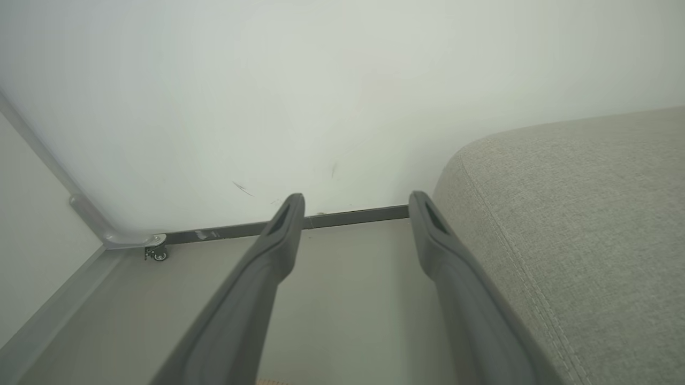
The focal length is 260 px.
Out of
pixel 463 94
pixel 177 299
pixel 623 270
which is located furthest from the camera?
pixel 177 299

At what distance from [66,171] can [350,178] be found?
2.486 ft

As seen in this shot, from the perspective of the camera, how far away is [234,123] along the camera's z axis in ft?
1.96

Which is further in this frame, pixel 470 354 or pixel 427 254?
pixel 427 254

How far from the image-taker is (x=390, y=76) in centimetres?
52.0

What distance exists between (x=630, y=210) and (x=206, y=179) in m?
0.76

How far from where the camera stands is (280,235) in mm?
88

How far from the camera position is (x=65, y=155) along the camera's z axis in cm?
66.0

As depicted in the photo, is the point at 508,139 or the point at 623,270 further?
the point at 508,139

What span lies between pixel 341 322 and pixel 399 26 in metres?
0.57

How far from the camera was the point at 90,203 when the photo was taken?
2.407ft

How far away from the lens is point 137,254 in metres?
0.83

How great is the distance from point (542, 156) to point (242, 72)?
1.711 feet

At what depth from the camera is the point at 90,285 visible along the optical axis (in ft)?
2.37

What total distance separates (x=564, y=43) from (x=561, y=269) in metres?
0.48

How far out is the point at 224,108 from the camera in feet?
1.90

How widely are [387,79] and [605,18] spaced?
1.257 feet

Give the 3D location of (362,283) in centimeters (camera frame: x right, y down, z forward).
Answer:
(4.4, 21.0, 60.2)

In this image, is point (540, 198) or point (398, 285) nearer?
point (540, 198)

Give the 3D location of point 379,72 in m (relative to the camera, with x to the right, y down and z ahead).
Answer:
(0.071, -0.229, 0.517)

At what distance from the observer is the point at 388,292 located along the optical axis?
0.57m

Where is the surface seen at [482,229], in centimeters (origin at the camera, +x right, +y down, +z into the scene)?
(14.1, 3.9, 26.9)

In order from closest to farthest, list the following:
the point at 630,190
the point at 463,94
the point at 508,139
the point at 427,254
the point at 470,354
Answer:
the point at 470,354, the point at 427,254, the point at 630,190, the point at 508,139, the point at 463,94
